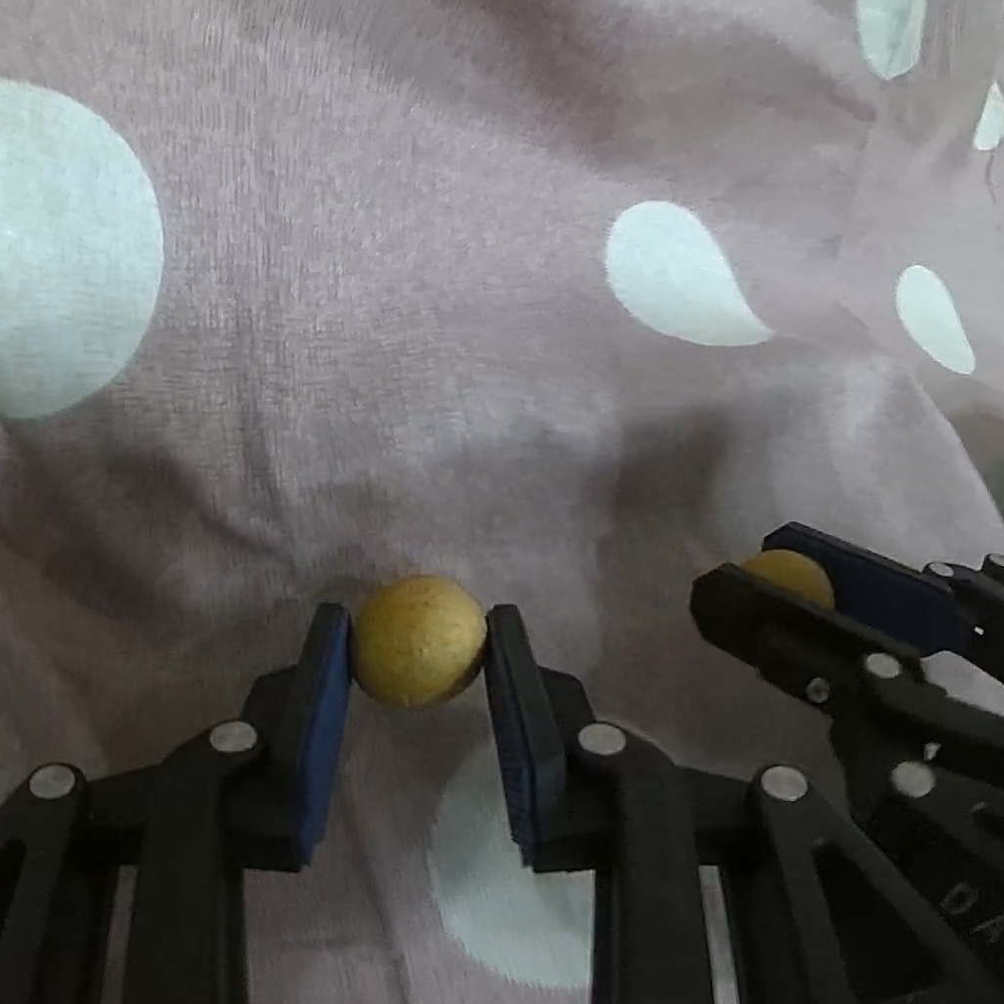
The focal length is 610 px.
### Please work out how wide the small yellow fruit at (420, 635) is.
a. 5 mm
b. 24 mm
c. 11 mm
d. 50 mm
b

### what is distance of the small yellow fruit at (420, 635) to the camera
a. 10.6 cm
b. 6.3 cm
a

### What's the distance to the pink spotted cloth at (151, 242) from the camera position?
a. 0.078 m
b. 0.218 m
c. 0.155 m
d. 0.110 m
d

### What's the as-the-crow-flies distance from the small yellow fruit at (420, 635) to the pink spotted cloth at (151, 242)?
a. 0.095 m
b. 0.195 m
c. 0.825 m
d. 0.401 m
a

